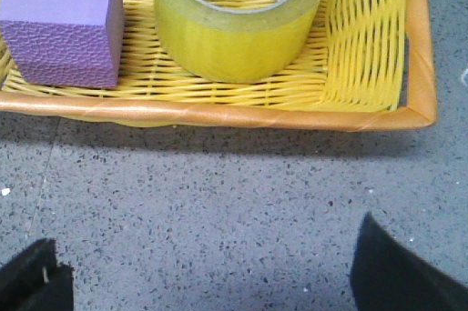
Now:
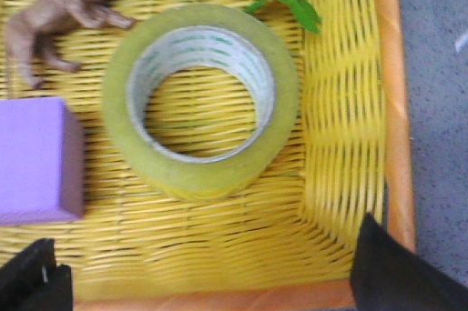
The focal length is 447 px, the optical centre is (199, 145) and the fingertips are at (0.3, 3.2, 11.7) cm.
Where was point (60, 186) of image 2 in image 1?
[108, 13]
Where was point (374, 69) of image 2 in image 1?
out of view
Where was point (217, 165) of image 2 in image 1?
[251, 15]
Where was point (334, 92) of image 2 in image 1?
out of view
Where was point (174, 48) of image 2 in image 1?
out of view
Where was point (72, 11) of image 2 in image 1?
out of view
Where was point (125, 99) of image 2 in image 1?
out of view
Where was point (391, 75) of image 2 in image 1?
out of view
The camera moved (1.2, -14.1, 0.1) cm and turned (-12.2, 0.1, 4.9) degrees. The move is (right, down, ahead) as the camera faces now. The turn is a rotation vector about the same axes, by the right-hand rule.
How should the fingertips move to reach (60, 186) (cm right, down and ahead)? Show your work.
In image 1: (108, 13)
Lens distortion: small
Without the rotation = (108, 13) rotated by (12.2, -0.1, -4.9) degrees = (83, -90)
Parallax in y = -90 - 186 = -276 px
Pixels from centre = -90 - 145 = -235 px
Depth = (focal length * move down - pixels from centre * move ahead) / parallax = (447 * (-14.1) - (-235) * 0.1) / (-276) = (-6302.7 - (-23.5)) / (-276) = -6279.2 / (-276) = 22.8 cm
Right of the camera = (x - centre x) * depth / focal length = (60 - 199) * 22.8 / 447 = -7.1 cm
Down from the camera = (y - centre y) * depth / focal length = (186 - 145) * 22.8 / 447 = 2.1 cm
From the fingertips = (right, down, depth) - fingertips = (-7.1, 2.1, 22.8) - (0.3, 3.2, 11.7) = (-7.4, -1.1, 11.1) cm
Between the fingers? no
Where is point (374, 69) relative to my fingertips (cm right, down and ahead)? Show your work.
In image 1: out of view, so can't triangulate
Depth by eye: about 25.1 cm
Right of the camera = (x - centre x) * depth / focal length = (374 - 199) * 25.1 / 447 = 9.8 cm
Down from the camera = (y - centre y) * depth / focal length = (69 - 145) * 25.1 / 447 = -4.3 cm
From the fingertips = (right, down, depth) - fingertips = (9.8, -4.3, 25.1) - (0.3, 3.2, 11.7) = (9.5, -7.5, 13.4) cm
Between the fingers? no
